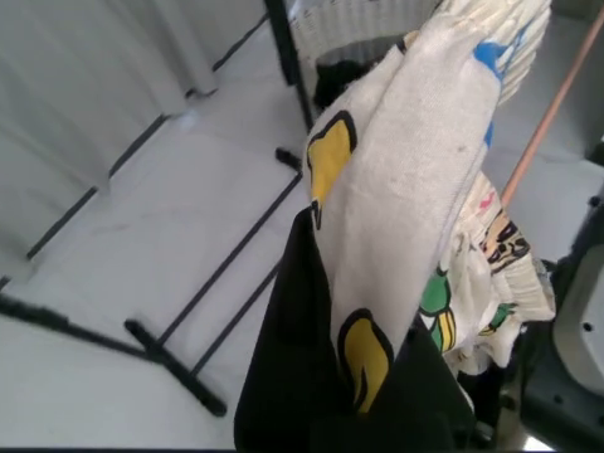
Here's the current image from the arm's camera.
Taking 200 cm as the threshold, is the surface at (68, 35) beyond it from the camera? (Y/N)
N
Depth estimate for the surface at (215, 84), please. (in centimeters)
Around 157.9 cm.
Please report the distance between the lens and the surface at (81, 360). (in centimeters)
Approximately 119.7 cm.
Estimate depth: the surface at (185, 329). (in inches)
Its depth is about 46.7 in.
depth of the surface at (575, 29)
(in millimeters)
1450 mm, roughly.
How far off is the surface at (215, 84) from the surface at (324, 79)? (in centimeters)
That's roughly 83.2 cm.
